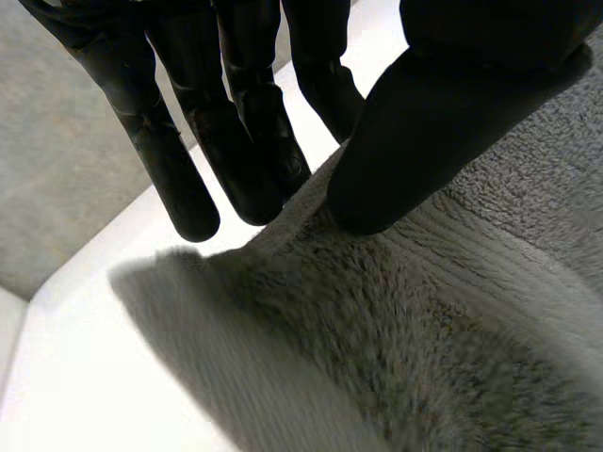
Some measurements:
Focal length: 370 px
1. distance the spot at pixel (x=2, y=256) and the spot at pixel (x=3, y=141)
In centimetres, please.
approx. 18.4 centimetres
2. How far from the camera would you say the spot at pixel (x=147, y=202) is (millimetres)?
approx. 599 millimetres
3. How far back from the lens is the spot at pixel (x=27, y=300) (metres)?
approx. 0.625 metres
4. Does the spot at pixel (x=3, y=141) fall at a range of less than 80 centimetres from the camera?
yes
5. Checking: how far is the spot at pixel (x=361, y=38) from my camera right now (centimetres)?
approx. 56.5 centimetres
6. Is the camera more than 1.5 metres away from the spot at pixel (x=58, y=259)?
no
